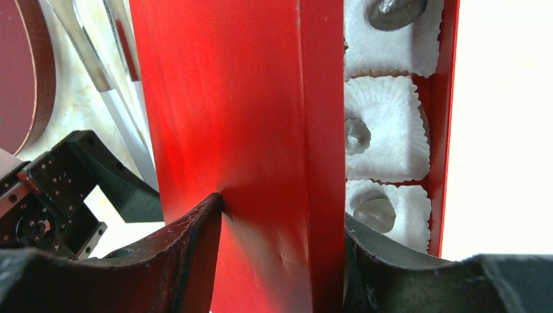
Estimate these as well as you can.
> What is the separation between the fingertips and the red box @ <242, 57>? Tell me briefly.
approx 8 cm
